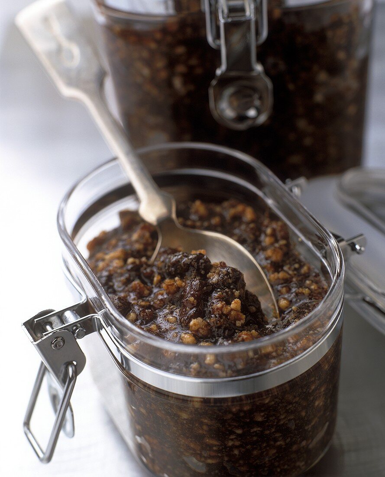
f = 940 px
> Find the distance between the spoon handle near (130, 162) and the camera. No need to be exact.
Roughly 39 centimeters
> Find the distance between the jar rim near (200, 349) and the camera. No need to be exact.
Roughly 29 centimeters
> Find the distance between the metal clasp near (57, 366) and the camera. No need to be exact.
Roughly 32 centimeters
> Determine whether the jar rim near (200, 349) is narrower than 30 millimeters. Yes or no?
No
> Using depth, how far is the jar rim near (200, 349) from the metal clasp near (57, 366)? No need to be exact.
Roughly 6 centimeters
